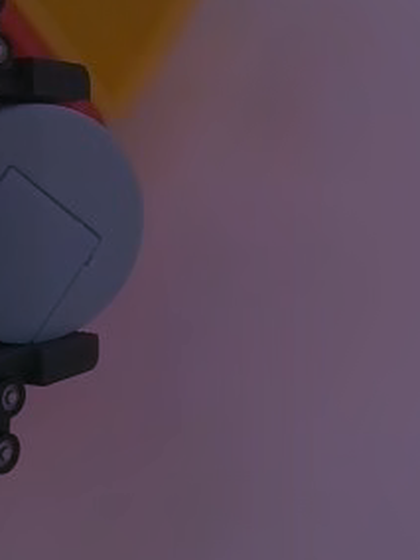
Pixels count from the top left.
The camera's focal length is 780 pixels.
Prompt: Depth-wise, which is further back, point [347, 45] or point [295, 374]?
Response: Between point [347, 45] and point [295, 374], the object deeper in the scene is point [347, 45].

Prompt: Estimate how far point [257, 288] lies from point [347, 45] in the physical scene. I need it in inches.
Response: The direct distance between point [347, 45] and point [257, 288] works out to 5.5in.

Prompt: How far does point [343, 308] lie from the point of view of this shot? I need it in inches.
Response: Measured from the camera, point [343, 308] is 12.6in away.

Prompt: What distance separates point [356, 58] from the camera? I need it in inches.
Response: Measured from the camera, point [356, 58] is 15.0in away.

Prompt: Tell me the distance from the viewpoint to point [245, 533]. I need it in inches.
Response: Seen from the camera, point [245, 533] lies at a depth of 11.7in.

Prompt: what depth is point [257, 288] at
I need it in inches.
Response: Relative to the camera, point [257, 288] sits at a depth of 13.5in.

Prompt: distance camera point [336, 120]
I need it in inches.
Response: Measured from the camera, point [336, 120] is 14.4in away.

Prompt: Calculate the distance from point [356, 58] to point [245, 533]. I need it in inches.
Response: The distance of point [356, 58] from point [245, 533] is about 9.0in.

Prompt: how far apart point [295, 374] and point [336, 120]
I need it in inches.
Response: The segment joining point [295, 374] and point [336, 120] has a length of 5.0in.

